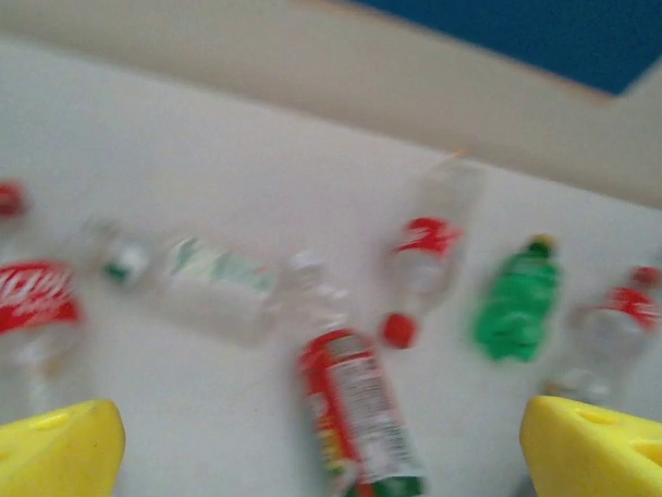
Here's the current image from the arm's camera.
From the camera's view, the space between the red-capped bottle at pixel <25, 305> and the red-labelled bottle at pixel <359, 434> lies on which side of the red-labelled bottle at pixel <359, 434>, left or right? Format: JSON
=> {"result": "left"}
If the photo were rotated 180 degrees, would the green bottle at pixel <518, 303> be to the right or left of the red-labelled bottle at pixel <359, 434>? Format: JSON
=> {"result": "left"}
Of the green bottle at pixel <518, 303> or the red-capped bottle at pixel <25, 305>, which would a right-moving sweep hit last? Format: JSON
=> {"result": "the green bottle"}
